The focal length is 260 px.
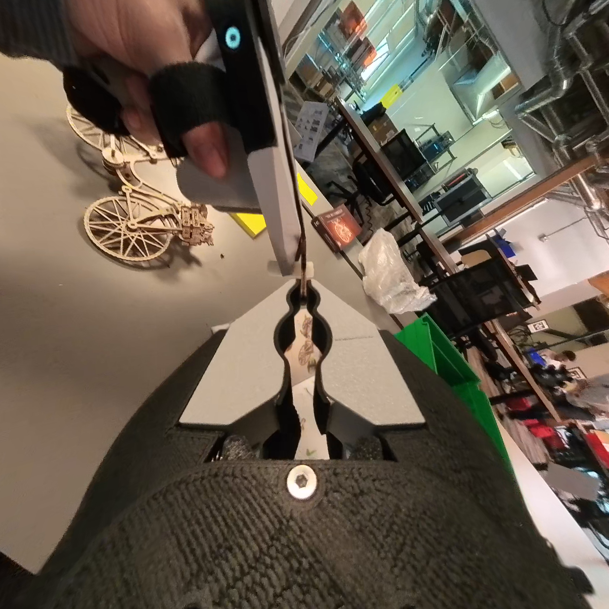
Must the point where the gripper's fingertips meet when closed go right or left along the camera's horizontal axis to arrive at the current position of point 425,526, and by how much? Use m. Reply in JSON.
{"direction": "right", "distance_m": 0.021}

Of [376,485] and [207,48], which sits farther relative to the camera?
[207,48]

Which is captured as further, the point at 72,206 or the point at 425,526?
the point at 72,206

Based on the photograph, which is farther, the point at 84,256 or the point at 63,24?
the point at 84,256

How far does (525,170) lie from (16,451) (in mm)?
7141

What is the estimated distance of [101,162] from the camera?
0.26 m

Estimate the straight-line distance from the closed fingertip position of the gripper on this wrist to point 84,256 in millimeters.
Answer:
190

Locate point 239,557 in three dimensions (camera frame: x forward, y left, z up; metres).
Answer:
(0.041, 0.010, -0.041)

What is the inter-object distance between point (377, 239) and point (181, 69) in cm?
55.3

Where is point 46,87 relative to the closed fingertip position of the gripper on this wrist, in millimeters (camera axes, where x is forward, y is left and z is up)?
(106, 262, 207)

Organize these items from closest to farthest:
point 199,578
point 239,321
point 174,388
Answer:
point 199,578, point 174,388, point 239,321

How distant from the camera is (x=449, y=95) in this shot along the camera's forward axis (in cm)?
498.4

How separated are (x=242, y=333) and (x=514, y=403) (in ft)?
19.93

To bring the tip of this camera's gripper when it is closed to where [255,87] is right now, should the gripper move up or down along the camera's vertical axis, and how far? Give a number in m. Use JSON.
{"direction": "up", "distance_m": 0.073}

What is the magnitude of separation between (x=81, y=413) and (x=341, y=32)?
645.4 cm

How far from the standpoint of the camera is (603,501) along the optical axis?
3.05 meters

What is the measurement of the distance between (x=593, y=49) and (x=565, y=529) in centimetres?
505.0

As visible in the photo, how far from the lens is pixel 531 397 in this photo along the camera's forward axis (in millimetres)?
4471

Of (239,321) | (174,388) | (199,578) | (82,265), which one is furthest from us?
(82,265)

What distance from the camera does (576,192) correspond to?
425.9 cm

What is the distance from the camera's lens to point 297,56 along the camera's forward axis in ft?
14.10

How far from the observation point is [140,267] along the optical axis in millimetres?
239

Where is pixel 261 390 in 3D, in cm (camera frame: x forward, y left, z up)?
(7.3, 1.2, -2.5)

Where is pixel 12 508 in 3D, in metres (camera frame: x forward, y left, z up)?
(0.130, 0.148, -0.104)

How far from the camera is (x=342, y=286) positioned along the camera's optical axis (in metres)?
0.52

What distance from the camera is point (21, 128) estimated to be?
223 mm
